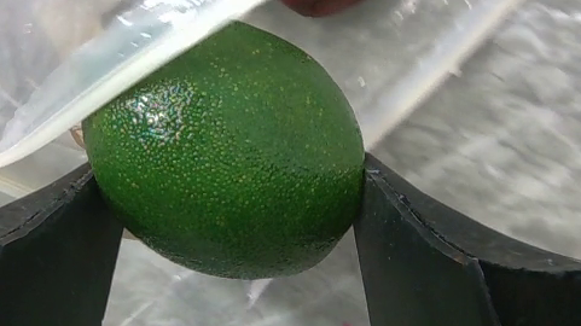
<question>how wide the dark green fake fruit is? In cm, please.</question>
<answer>approximately 6.4 cm</answer>
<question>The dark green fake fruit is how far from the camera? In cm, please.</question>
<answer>approximately 10.4 cm</answer>
